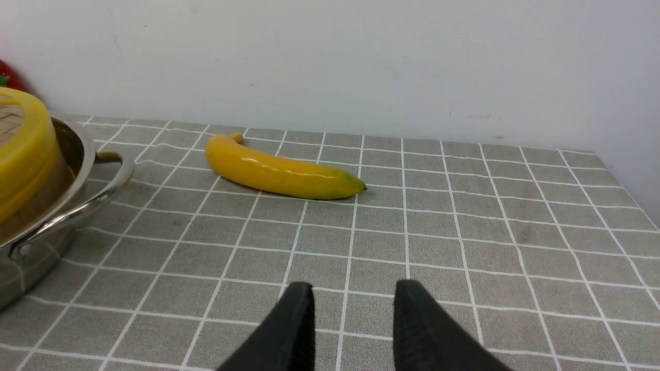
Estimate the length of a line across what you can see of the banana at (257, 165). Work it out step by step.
Physical size ≈ 16.1 cm
Edges: (205, 147), (350, 197)
Apparent size = √((350 − 205)² + (197 − 147)²) = 153 px
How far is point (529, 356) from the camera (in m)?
0.305
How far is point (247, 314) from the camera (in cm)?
32.9
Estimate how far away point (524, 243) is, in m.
0.406
